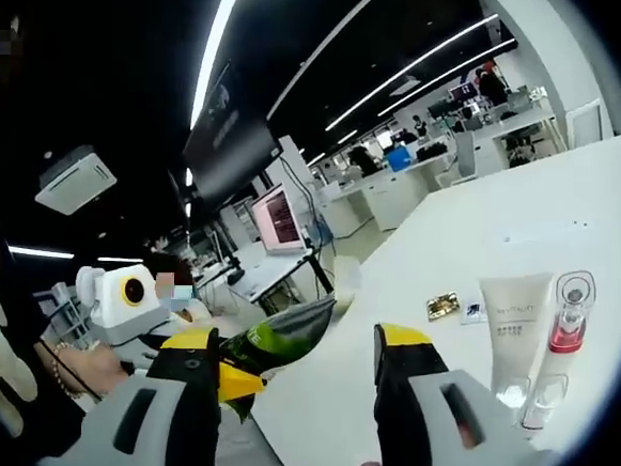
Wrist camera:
From where the picture was taken, the point at (446, 74) is about 11.6 feet away.
The distance between the lens and the point at (173, 74) is 5.2 feet.
The point at (268, 401) is at a depth of 1.1 feet.
The camera depth at the point at (368, 277) is 2.2 feet.
